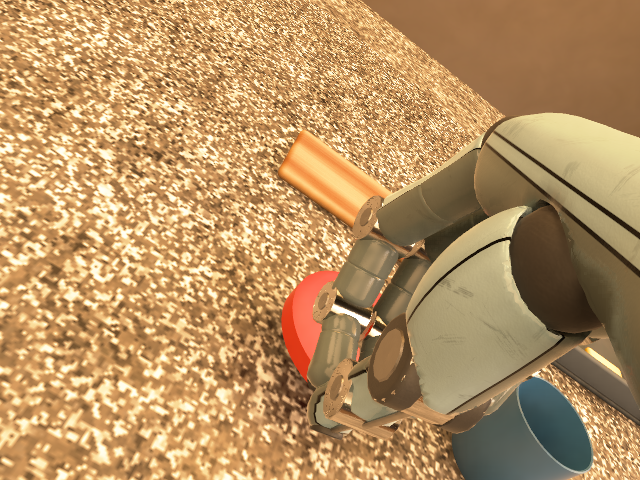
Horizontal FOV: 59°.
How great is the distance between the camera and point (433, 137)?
859 millimetres

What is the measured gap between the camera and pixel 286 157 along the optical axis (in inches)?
22.23

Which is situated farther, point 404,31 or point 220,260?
point 404,31

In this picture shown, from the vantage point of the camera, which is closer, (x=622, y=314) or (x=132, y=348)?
(x=622, y=314)

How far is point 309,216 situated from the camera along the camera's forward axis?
0.537m

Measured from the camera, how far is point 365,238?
0.631ft

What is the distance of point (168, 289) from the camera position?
1.266 feet

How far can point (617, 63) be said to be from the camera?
11.292ft

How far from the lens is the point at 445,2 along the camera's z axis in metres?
3.446

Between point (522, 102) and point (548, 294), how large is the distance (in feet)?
12.854

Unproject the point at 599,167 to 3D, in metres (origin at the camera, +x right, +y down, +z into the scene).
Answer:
(0.048, -0.012, 0.097)

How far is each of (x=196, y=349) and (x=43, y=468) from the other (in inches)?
4.54

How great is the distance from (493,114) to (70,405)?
1.020 meters

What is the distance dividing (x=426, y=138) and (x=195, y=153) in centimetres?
44.0

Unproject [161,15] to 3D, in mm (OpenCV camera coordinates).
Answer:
(-174, -246, 620)

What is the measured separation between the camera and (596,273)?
3.40 inches

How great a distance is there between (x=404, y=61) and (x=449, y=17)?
9.063 feet

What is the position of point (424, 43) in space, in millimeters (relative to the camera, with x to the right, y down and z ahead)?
(667, -1254, 3607)

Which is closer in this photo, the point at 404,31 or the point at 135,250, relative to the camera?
the point at 135,250

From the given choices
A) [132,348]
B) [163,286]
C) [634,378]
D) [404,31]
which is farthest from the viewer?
[404,31]

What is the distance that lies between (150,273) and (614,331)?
0.345 m

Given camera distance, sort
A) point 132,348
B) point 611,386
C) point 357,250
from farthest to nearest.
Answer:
1. point 611,386
2. point 132,348
3. point 357,250

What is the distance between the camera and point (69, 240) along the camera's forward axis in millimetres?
365
